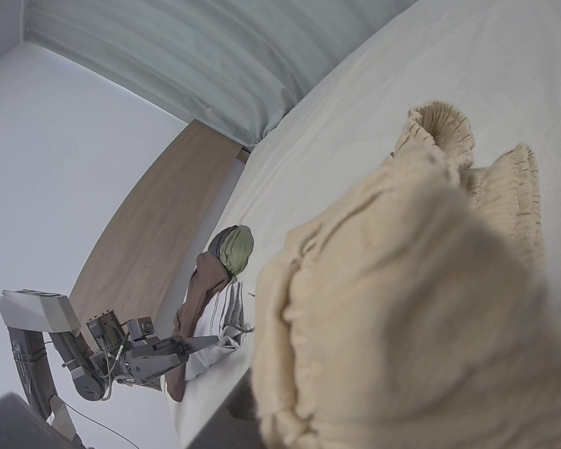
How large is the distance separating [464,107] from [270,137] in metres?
1.056

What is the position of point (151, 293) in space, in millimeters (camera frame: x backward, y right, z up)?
(-814, -584, -301)

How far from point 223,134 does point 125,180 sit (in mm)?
695

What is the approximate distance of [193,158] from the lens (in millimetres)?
1186

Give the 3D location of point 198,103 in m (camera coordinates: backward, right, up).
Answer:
(-1.215, -0.549, 0.799)

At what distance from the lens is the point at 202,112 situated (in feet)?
4.103

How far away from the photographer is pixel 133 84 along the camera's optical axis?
106.4 cm

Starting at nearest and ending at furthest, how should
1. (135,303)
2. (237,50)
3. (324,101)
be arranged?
(324,101) → (135,303) → (237,50)

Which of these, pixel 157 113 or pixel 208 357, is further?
pixel 157 113

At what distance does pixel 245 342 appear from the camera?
29.8 centimetres

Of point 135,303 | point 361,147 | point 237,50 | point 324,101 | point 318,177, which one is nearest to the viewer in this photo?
point 361,147

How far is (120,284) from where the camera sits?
0.759 m

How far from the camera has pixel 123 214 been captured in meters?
0.876

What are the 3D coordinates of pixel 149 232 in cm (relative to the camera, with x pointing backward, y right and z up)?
(-91.3, -63.8, -3.4)

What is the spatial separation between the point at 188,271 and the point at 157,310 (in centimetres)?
23.0

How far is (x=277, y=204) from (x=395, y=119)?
0.299 meters

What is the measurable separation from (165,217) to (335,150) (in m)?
0.926

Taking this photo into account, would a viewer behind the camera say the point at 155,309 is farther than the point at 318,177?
Yes

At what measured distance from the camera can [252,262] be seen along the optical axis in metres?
0.435

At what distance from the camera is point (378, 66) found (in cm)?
41.3

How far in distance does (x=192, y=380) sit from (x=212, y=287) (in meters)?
0.239

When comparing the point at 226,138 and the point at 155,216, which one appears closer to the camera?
the point at 155,216

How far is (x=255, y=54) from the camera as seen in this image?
907 millimetres
